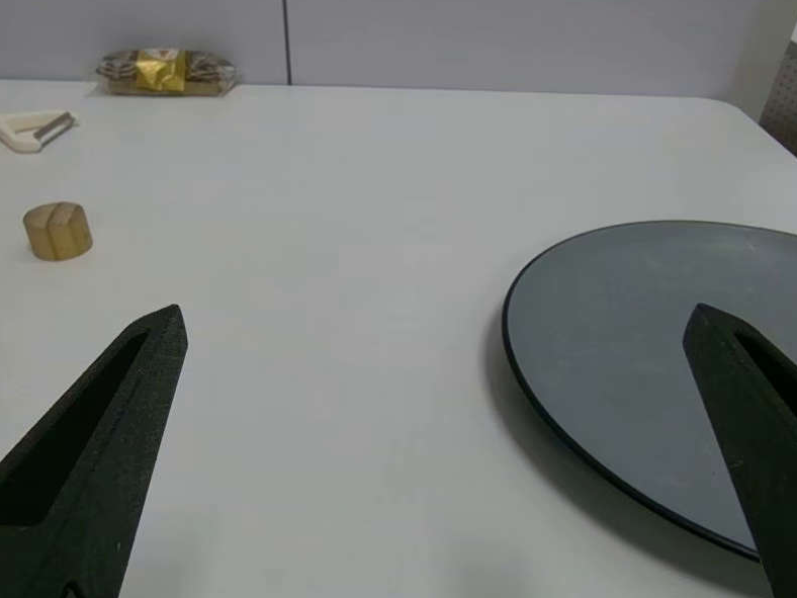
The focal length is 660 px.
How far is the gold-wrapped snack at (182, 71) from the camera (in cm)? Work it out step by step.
Physical span: about 12.1 cm
Edge pixels: (96, 70), (236, 73)
Apparent span = sqrt((236 - 96)^2 + (73 - 70)^2) = 140 px
Depth = focal length * physical span / apparent span = 660 * 12.1 / 140 = 57.0 cm
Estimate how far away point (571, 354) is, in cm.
27.9
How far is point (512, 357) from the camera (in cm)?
26.3
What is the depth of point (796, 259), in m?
0.348
